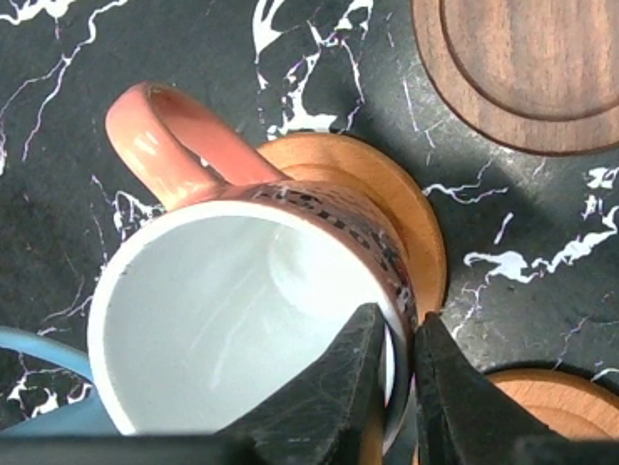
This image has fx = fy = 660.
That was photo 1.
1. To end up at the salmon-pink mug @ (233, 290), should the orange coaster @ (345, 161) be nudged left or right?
left
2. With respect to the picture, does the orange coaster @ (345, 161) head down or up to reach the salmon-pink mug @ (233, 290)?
down
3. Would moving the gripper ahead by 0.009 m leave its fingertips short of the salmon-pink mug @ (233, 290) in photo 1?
yes
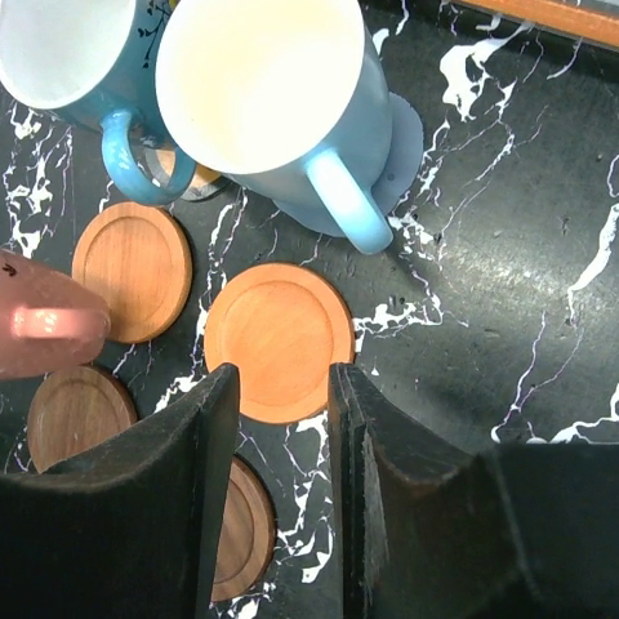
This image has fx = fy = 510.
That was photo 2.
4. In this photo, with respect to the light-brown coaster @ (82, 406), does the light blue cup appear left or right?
right
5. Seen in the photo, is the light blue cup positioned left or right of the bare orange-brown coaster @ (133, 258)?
right
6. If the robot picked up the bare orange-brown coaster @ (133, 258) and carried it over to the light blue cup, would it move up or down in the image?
up
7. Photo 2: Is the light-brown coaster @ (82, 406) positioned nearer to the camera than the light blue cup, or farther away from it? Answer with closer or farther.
farther
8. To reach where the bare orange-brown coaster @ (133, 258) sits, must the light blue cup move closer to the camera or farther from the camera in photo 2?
farther
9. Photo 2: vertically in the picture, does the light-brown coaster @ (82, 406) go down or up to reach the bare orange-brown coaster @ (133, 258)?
up
